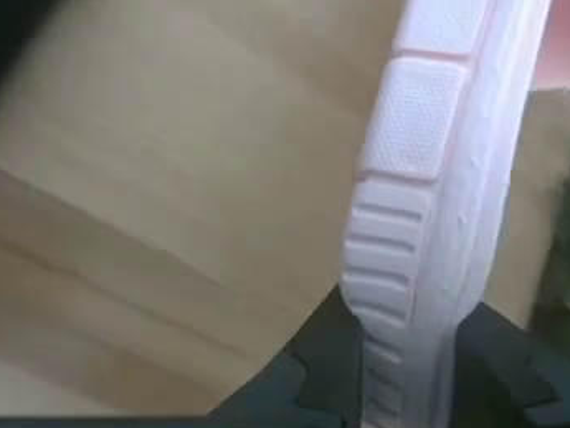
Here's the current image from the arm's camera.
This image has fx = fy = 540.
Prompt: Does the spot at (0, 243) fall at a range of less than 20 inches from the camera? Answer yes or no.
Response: Yes

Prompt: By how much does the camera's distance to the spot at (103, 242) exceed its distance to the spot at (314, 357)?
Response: I'd say 9.3 inches.

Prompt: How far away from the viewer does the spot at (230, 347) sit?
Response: Around 12.2 inches.

